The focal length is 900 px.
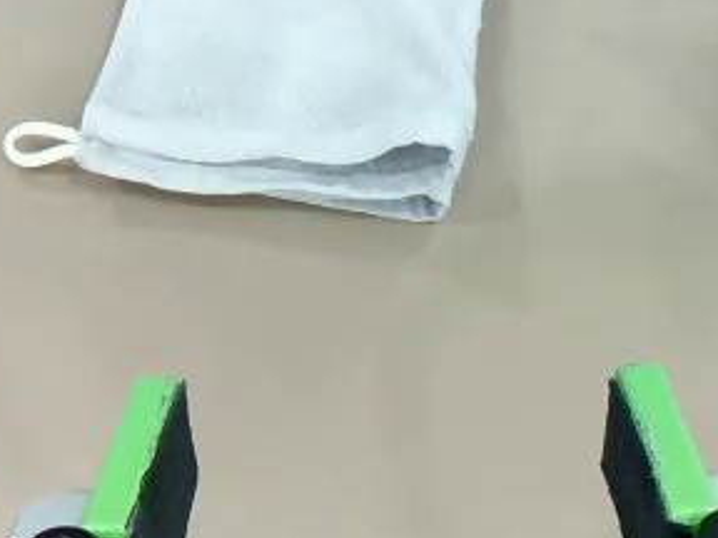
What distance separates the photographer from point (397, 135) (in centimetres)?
41.8

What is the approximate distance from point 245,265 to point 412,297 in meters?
0.07

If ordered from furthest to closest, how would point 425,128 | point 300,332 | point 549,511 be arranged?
point 425,128
point 300,332
point 549,511

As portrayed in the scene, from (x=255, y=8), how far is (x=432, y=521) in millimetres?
268

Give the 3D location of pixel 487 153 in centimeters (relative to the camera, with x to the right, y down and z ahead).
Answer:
(6.1, -5.5, 42.4)

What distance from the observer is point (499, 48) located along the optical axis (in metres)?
0.45

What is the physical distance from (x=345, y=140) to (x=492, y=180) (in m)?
0.07

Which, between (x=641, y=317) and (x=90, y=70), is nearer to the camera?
(x=641, y=317)

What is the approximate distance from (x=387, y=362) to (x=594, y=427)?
9.2 cm

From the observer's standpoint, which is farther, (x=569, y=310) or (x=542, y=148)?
(x=542, y=148)

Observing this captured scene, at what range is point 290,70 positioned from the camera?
0.43 meters

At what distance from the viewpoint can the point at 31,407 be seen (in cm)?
35.7

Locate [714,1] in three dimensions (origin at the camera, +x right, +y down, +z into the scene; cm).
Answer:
(20.7, -15.3, 48.1)

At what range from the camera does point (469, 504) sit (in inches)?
13.94

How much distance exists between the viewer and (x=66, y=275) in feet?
1.26

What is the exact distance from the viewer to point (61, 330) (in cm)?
37.2

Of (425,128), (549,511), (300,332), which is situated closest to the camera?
(549,511)

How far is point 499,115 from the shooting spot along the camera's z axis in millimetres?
434

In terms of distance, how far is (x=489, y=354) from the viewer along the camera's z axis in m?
0.38

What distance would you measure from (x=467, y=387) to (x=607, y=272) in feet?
0.29

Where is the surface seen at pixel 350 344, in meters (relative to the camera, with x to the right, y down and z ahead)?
(-0.004, 0.032, 0.379)

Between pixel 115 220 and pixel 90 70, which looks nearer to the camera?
pixel 115 220

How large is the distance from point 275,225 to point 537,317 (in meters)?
0.12
